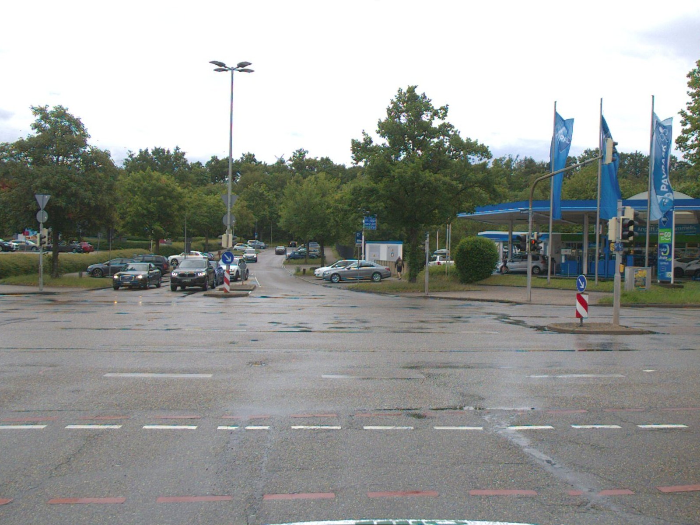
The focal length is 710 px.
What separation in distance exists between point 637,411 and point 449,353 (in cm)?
503

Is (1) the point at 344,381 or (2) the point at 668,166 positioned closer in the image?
(1) the point at 344,381

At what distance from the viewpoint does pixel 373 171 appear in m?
39.3

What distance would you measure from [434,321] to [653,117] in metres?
24.7

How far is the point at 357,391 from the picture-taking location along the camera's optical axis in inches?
350

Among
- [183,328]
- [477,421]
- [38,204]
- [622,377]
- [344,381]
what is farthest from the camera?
[38,204]

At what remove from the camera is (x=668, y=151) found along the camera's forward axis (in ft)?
127

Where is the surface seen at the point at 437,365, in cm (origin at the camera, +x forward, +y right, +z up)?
(1113, 139, -156)

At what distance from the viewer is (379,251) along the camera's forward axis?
7946cm

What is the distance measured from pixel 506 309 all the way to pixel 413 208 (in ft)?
46.2

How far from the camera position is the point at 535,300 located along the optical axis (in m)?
31.9

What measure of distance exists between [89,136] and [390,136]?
708 inches

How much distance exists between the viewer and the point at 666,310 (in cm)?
2720

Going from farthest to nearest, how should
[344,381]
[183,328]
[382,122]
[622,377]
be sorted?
1. [382,122]
2. [183,328]
3. [622,377]
4. [344,381]

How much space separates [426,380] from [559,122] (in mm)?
34036

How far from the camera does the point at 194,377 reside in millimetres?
9784

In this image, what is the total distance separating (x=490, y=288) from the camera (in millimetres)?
40173

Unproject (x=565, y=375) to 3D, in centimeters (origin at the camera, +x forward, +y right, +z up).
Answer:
(1031, 318, -159)

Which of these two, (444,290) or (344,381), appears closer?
(344,381)

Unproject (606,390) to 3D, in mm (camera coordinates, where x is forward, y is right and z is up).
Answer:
(9165, 3363, -1600)

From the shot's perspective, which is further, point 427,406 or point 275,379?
point 275,379

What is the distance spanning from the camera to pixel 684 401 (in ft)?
27.8

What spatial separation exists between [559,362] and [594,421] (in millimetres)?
4360
